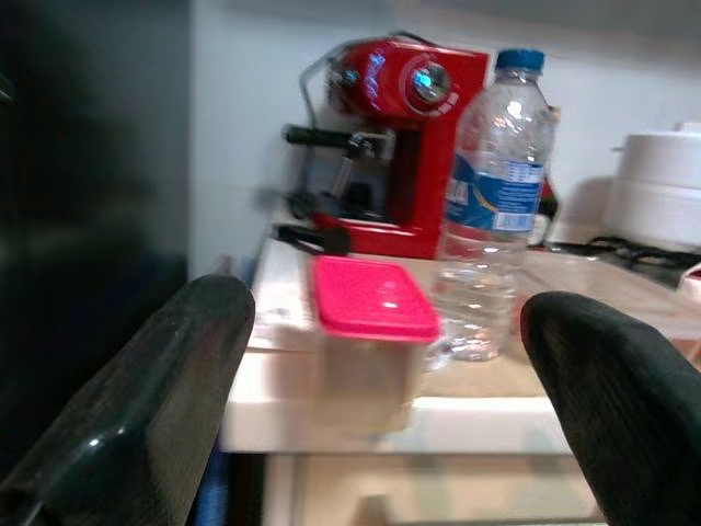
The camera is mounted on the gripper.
Range to the point at (441, 98)?
=> Approximately 21.6 inches.
Between the point at (520, 482) and the red coffee machine seen at (399, 141), which is nearer the lens?
=> The point at (520, 482) is nearer.
Could you estimate how far the point at (332, 173) is from the camera?
=> Somewhere near 28.7 inches.
hey which is further back, the point at (469, 60) or the point at (611, 345)
=> the point at (469, 60)
